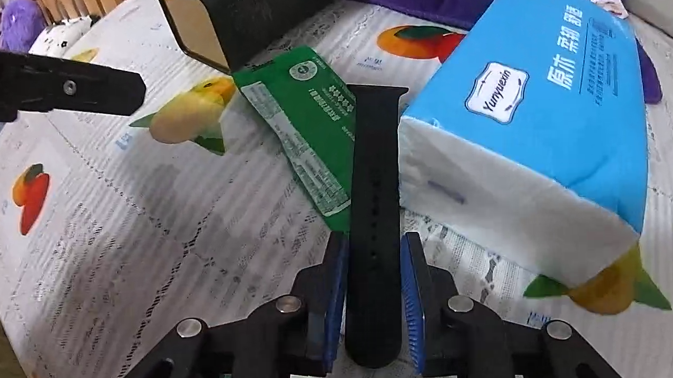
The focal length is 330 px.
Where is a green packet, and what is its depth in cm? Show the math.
Position in the image: (307, 105)
Endpoints: (286, 155), (354, 111)
Span in the image = sqrt((354 - 286)^2 + (155 - 111)^2) = 81 px
Real span: about 4.2 cm
Distance from the camera = focal length * real span / span in the image = 330 * 4.2 / 81 = 17.1 cm
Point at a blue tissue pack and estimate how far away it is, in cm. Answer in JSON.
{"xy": [524, 150], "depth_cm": 8.6}
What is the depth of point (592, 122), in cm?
9.0
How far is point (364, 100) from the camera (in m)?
0.17
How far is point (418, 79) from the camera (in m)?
0.19
